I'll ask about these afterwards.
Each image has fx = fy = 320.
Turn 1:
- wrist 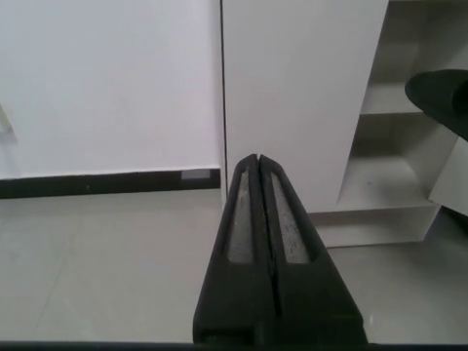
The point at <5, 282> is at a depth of 61.6 centimetres.
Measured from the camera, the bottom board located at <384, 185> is 65.6 centimetres away.
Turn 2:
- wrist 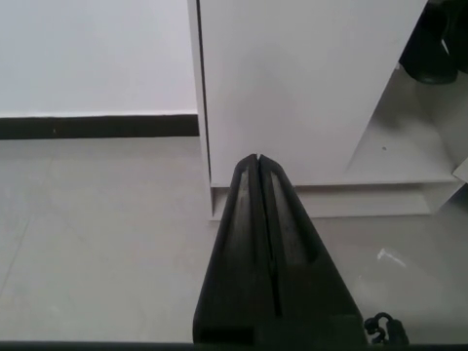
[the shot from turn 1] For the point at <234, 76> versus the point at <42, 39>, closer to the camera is the point at <234, 76>.
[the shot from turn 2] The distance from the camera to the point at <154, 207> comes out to 60.4 centimetres.
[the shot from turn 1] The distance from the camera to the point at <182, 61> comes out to 63.8 centimetres.
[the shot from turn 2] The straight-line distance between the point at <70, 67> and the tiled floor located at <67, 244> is 31.4 centimetres.
